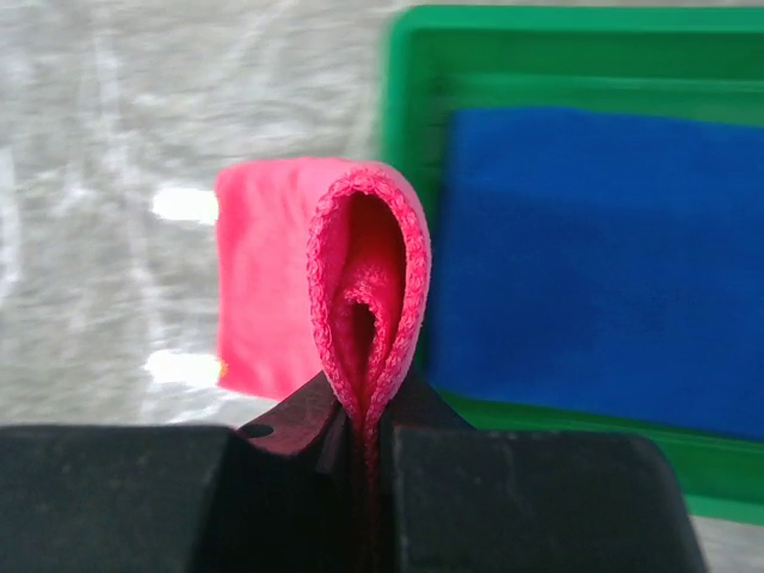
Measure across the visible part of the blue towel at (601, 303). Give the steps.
True size ≈ 17.7 cm
Edge pixels: (592, 412), (619, 115)
Apparent size = sqrt((619 - 592)^2 + (412 - 115)^2) = 298 px
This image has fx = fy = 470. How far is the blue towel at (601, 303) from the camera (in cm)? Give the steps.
Distance from the camera = focal length * true size / apparent size = 470 * 17.7 / 298 = 27.9 cm
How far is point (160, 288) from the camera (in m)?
0.342
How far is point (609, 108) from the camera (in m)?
0.273
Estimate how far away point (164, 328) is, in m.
0.345
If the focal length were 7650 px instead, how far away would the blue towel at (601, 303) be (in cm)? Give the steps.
Distance from the camera = focal length * true size / apparent size = 7650 * 17.7 / 298 = 454.4 cm
